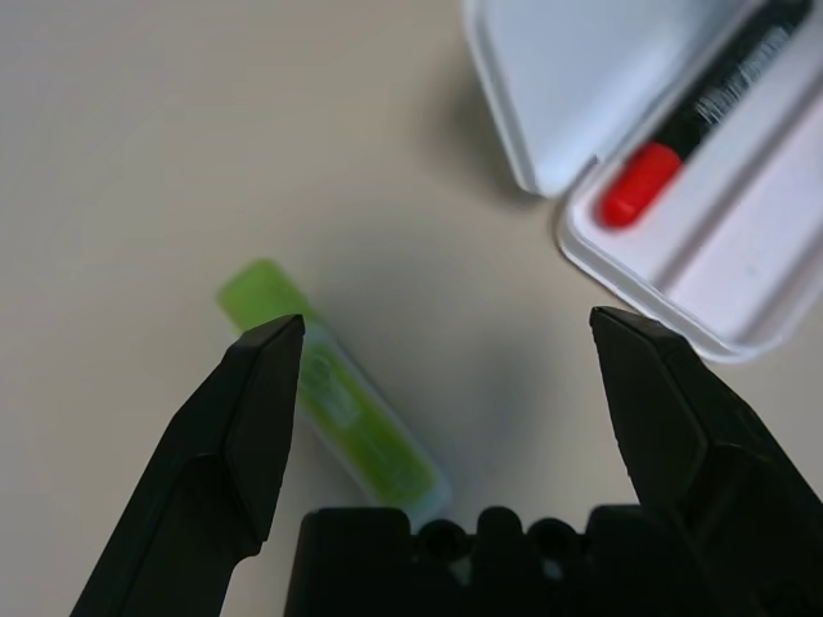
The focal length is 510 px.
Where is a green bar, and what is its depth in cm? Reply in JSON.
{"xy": [341, 397], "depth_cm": 17.5}
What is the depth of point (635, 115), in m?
0.197
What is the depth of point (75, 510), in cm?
17.8
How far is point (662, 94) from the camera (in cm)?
20.2
